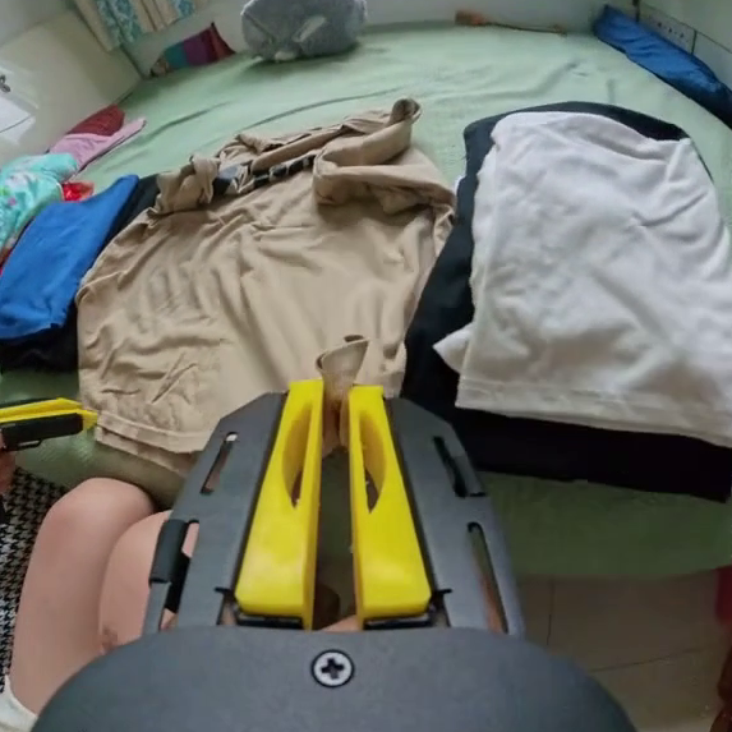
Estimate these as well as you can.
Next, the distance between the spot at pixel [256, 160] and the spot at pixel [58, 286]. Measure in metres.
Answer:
0.380 m
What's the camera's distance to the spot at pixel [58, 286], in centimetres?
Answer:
41.5 cm
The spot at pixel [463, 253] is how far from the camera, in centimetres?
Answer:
30.0 cm
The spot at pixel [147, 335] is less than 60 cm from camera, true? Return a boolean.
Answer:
True
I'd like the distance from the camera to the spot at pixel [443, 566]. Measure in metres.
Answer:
0.063 m
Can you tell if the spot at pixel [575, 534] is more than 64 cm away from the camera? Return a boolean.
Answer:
False
